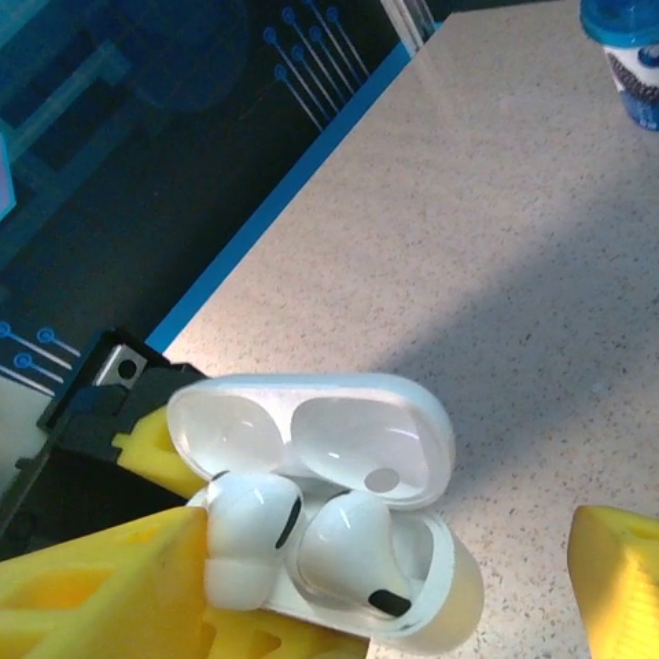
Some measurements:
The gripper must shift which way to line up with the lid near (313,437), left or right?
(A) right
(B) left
(B) left
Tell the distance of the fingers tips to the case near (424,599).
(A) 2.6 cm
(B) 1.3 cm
(B) 1.3 cm
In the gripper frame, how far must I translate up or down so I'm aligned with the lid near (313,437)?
1.1 cm up
